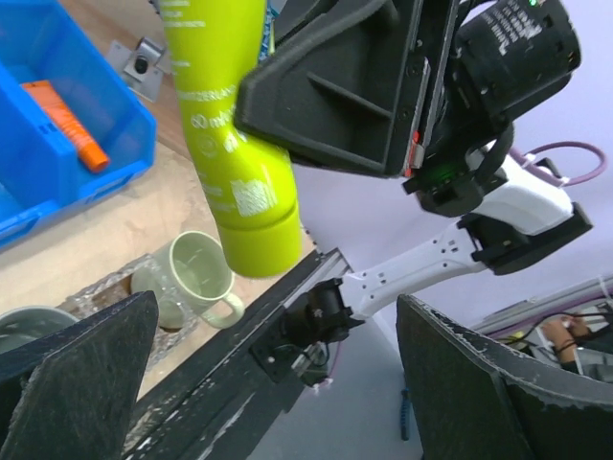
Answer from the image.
Input: Need depth of pixel (268, 314) from the camera.
Output: About 27.7in from the camera.
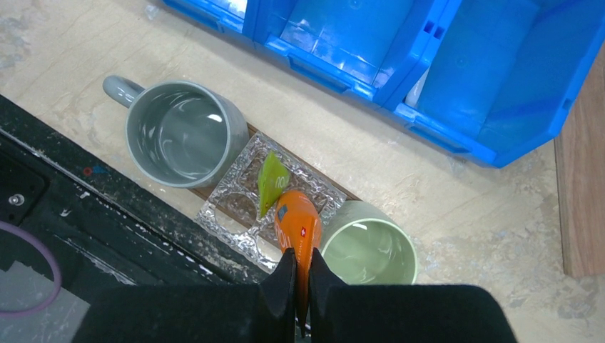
Input: Need depth of pixel (204, 38) from the camera.
Output: About 14.5in from the camera.
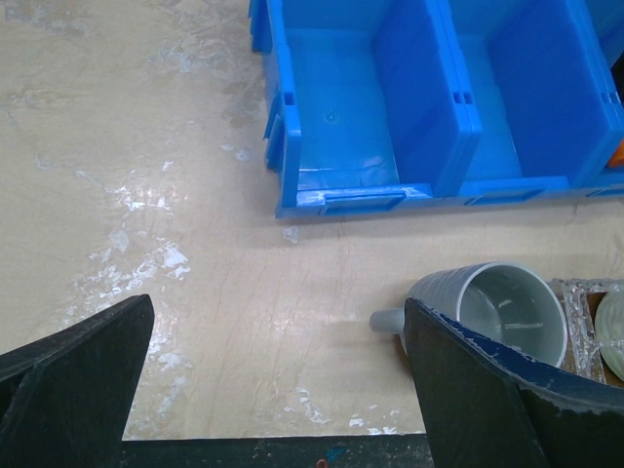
Input: Need depth of pixel (160, 265) from the camera.
Output: About 14.5in from the camera.
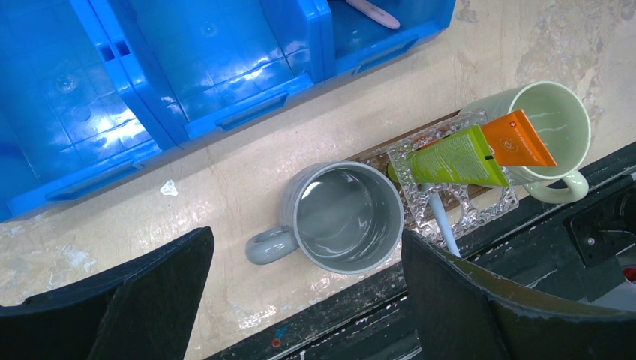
Input: Need depth of pixel (269, 154) from the camera.
Output: About 14.1in from the camera.
